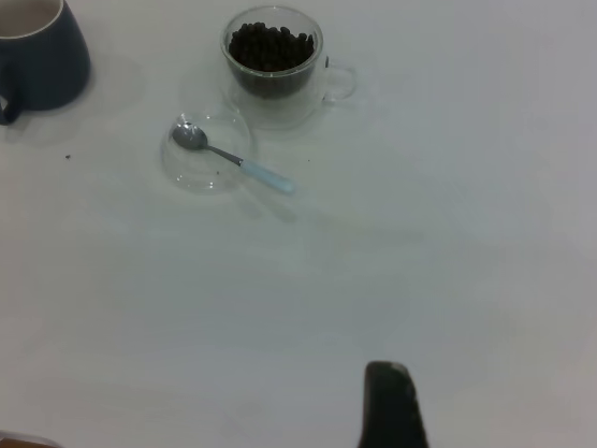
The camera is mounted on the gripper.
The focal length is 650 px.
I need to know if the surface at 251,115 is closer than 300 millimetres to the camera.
No.
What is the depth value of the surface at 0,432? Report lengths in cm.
Estimated at 44.6 centimetres.
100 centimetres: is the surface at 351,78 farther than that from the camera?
No.
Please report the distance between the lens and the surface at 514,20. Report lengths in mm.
Depth: 691 millimetres.
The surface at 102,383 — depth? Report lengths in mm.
It's about 468 millimetres away.
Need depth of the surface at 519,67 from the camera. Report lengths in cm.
65.5 centimetres from the camera.
